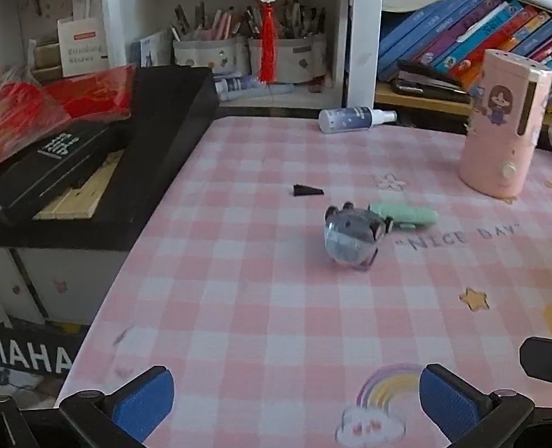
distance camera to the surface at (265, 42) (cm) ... 55.9
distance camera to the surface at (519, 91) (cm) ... 36.7
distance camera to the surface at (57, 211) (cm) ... 39.6
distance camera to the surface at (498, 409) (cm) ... 7.8
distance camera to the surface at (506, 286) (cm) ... 32.0
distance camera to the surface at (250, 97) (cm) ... 68.8
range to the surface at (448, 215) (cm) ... 40.8
